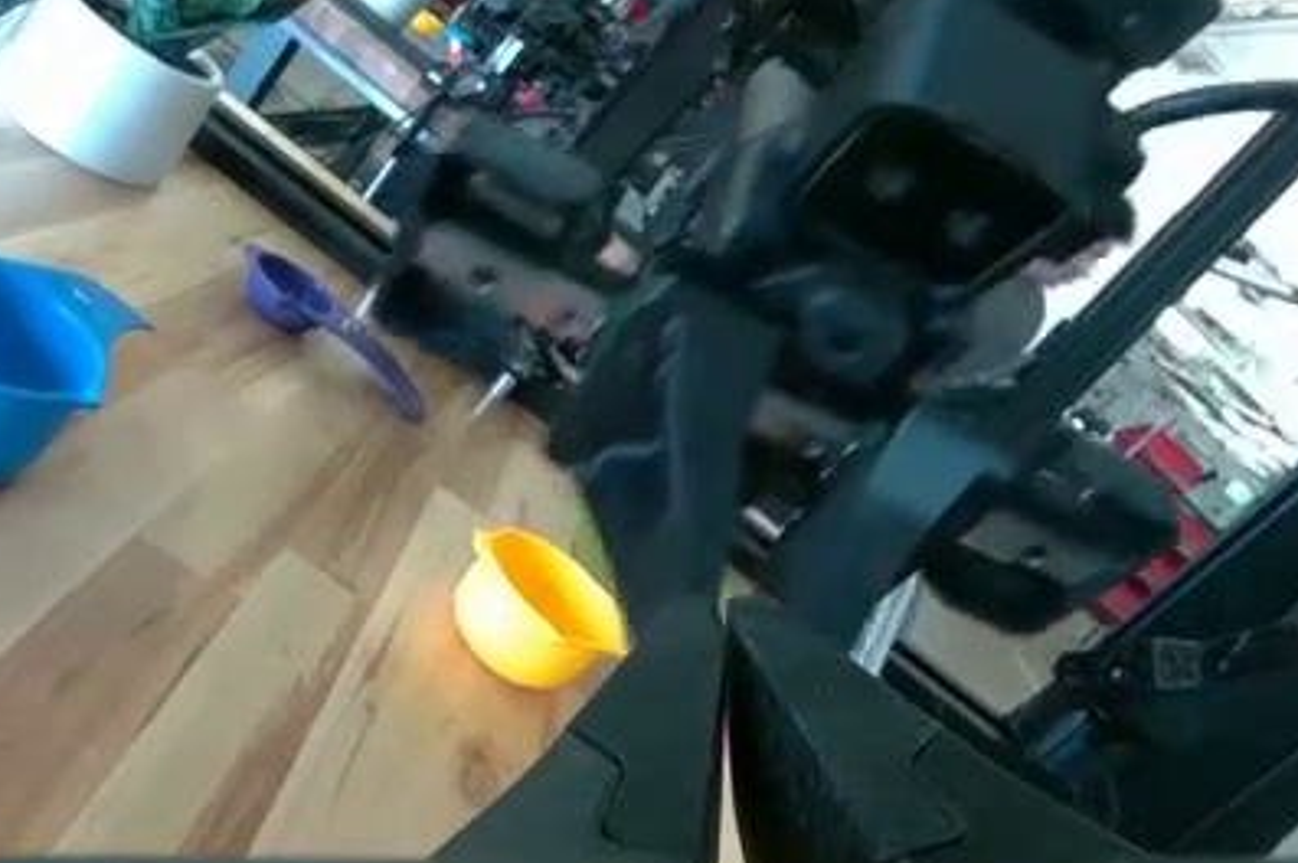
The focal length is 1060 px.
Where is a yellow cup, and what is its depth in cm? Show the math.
Location: (537, 616)
Opposite edges: (494, 530), (569, 679)
Size in pixels = √((569 − 494)² + (679 − 530)²) = 167 px
Physical size ≈ 7.5 cm
Distance from the camera = focal length × physical size / size in pixels = 1060 × 7.5 / 167 = 47.6 cm
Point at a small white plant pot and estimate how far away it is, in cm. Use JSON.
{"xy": [109, 106], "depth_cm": 56.8}
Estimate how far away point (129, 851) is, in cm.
27.7
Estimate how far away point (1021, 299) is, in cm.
23.0
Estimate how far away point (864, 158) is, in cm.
20.1
